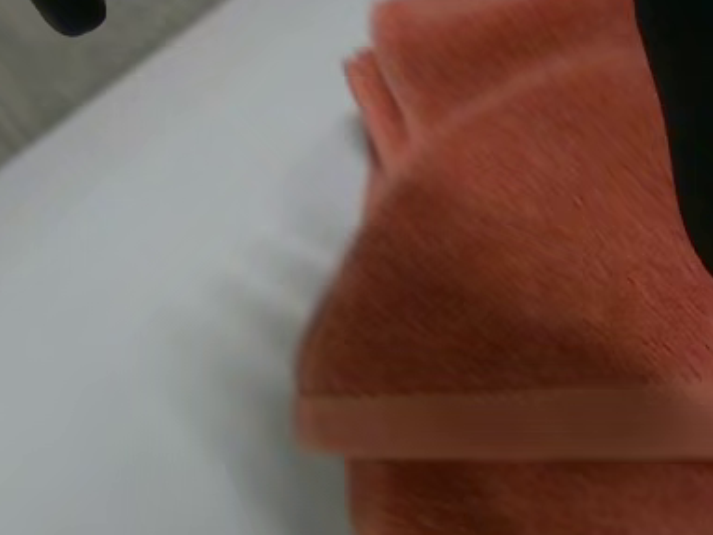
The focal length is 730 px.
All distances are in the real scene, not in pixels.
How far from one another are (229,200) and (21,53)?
30.7cm

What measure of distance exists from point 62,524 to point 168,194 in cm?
20.9

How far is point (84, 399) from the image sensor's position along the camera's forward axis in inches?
13.51

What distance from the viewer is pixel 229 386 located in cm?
30.9

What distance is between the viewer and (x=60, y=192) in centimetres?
51.5

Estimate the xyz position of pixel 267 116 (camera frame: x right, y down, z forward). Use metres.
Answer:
(-0.057, -0.096, 0.457)

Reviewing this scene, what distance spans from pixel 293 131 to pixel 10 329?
196mm

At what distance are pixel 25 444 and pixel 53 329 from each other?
0.243 feet

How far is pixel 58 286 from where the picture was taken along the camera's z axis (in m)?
0.423

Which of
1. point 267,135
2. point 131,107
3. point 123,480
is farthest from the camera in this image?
point 131,107

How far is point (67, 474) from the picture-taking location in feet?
1.029

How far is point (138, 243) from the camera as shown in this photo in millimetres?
420

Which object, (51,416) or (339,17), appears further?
(339,17)

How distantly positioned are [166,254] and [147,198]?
68 mm

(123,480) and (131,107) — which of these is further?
(131,107)

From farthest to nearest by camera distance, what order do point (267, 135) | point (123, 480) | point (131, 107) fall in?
1. point (131, 107)
2. point (267, 135)
3. point (123, 480)

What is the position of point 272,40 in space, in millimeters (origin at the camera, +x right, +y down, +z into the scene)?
(-64, -174, 545)

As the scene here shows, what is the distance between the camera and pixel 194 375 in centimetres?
32.4

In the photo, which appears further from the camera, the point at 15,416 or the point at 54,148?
the point at 54,148

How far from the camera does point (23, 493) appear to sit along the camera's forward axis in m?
0.318

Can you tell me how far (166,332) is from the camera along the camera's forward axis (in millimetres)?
354

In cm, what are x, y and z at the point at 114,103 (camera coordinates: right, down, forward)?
(-20.2, -13.7, 59.7)

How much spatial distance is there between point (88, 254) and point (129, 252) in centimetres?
3.4
